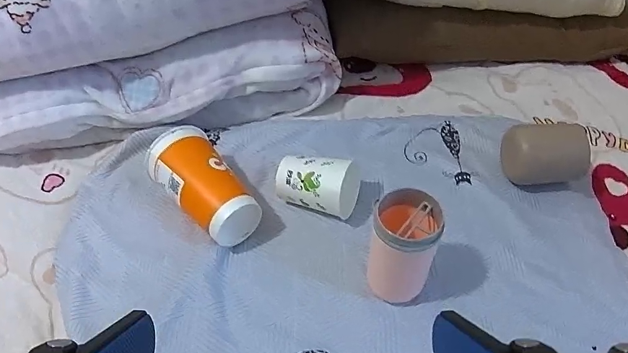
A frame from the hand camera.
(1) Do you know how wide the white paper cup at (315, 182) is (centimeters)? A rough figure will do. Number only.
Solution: 6
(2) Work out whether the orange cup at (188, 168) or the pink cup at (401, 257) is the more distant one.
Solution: orange cup
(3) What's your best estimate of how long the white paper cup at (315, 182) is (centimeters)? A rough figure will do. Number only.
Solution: 9
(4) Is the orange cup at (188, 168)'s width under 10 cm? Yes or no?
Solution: yes
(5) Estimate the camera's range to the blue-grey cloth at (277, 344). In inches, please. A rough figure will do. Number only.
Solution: 17
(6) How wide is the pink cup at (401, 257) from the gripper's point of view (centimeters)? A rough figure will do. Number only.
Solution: 6
